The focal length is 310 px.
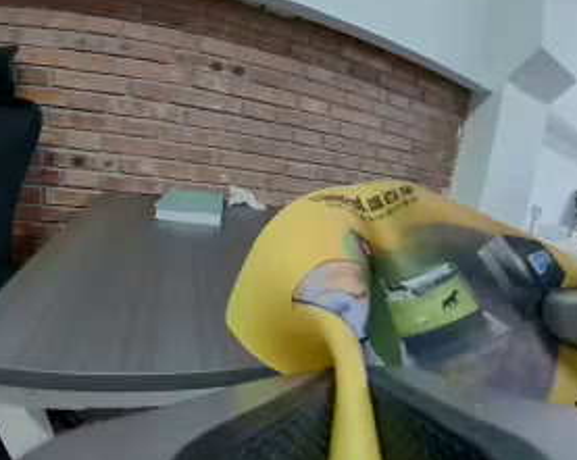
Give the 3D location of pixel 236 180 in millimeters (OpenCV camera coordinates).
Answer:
(-178, -168, 1070)

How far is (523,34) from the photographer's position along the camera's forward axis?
954 mm

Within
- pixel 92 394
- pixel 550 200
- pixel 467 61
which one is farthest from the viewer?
pixel 550 200

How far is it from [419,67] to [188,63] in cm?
90.9

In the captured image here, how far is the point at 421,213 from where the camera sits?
182 mm

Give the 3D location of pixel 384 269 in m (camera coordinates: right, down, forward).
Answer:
(0.053, 0.023, 0.168)

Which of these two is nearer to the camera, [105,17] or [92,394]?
[92,394]

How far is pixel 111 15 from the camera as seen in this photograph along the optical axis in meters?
0.795

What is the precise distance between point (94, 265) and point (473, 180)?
4.627 ft

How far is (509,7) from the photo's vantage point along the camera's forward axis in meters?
1.002

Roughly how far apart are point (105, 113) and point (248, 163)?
18.81 inches

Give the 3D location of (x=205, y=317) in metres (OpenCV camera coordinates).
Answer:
(-0.111, 0.114, 0.411)

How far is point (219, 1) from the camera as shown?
87.1 centimetres

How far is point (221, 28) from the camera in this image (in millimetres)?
904

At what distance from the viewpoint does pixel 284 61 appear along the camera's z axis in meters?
0.995

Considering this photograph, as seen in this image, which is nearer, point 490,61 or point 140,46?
point 140,46

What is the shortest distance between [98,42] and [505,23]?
1590mm

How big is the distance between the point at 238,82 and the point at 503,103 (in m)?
1.110

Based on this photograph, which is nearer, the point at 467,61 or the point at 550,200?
the point at 467,61

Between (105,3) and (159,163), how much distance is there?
522 mm

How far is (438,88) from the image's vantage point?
1208mm

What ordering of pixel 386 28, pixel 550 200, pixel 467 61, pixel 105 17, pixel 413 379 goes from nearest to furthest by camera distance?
pixel 413 379 < pixel 105 17 < pixel 386 28 < pixel 467 61 < pixel 550 200

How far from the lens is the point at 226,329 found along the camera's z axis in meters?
0.393
